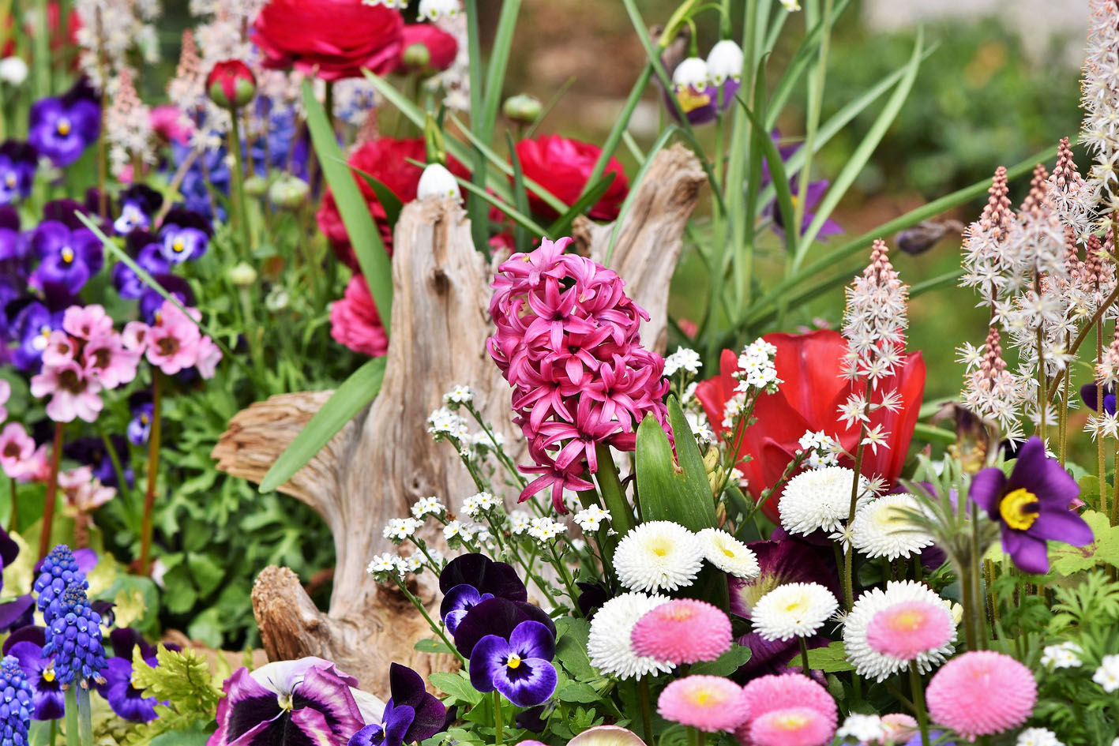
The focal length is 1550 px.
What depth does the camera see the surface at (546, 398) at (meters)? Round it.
Approx. 0.52 m.
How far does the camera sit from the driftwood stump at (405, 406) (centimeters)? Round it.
Approx. 67 cm.
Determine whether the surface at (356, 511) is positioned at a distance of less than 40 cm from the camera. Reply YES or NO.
NO.
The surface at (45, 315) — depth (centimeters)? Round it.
Approx. 75 cm.
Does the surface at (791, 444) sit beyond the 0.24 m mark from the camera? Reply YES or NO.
YES.
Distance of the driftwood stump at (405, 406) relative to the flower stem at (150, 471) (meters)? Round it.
Approx. 0.13 m.
